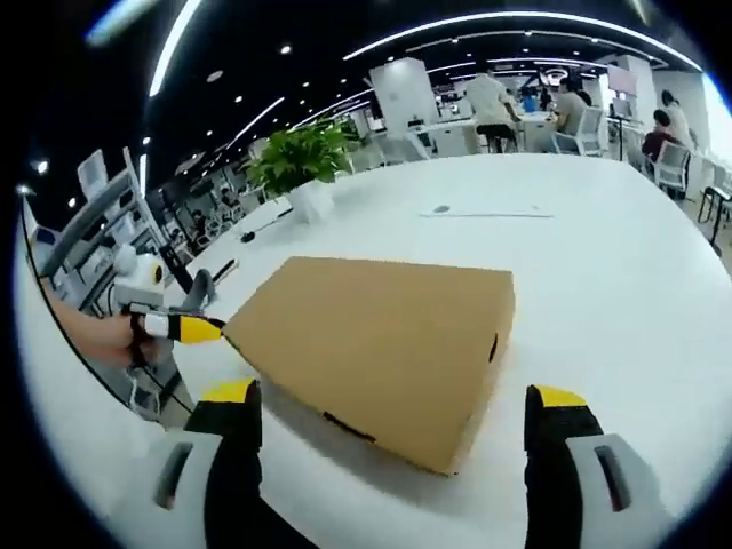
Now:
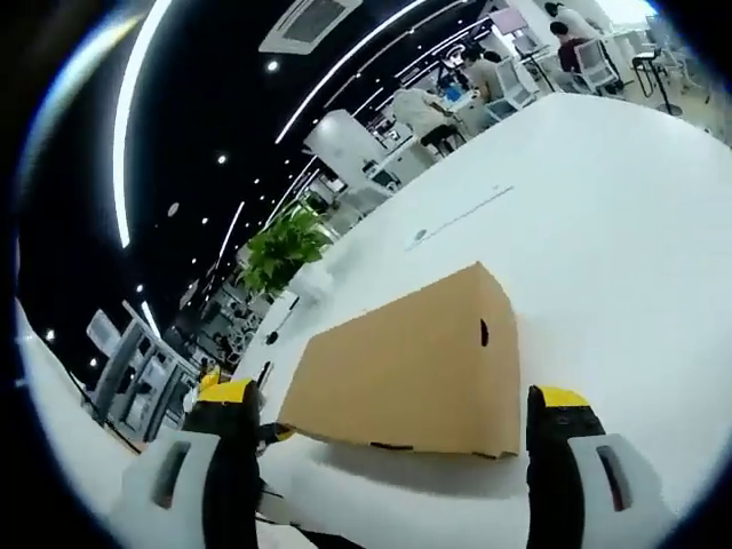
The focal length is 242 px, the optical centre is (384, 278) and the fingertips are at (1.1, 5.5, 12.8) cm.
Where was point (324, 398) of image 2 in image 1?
[283, 331]
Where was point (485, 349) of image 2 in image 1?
[488, 366]
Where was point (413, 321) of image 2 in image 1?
[420, 296]
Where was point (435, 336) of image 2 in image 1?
[442, 325]
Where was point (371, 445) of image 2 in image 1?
[322, 414]
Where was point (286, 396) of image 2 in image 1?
[241, 307]
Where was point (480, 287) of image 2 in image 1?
[505, 298]
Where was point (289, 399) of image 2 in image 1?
[243, 312]
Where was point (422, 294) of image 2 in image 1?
[437, 272]
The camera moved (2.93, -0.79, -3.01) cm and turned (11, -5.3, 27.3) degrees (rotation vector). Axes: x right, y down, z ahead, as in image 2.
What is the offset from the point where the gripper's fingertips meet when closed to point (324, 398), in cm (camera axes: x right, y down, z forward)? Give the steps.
In image 1: (283, 331)
Lens distortion: too large to triangulate
Depth by eye: about 22.8 cm
Right of the camera: about -6.4 cm
Down from the camera: about 12.7 cm
From the fingertips = (right, down, depth) - fingertips = (-6.4, 12.7, 22.8) - (1.1, 5.5, 12.8) = (-7.5, 7.2, 10.0) cm
Between the fingers? no
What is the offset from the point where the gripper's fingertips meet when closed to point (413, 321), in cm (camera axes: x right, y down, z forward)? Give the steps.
In image 1: (420, 296)
Lens distortion: small
Without the rotation = (420, 296) rotated by (-11, 5.3, -27.3) degrees = (459, 318)
Parallax in x = 459 - 413 = 46 px
Pixels from centre = 459 - 384 = 75 px
Depth = (focal length * move right - pixels from centre * move ahead) / parallax = (242 * 2.93 - 75 * (-3.01)) / 46 = (709.06 - (-225.75)) / 46 = 934.81 / 46 = 20.3 cm
Right of the camera = (x - centre x) * depth / focal length = (413 - 384) * 20.3 / 242 = 2.4 cm
Down from the camera = (y - centre y) * depth / focal length = (321 - 278) * 20.3 / 242 = 3.6 cm
From the fingertips = (right, down, depth) - fingertips = (2.4, 3.6, 20.3) - (1.1, 5.5, 12.8) = (1.3, -1.9, 7.5) cm
Between the fingers? no
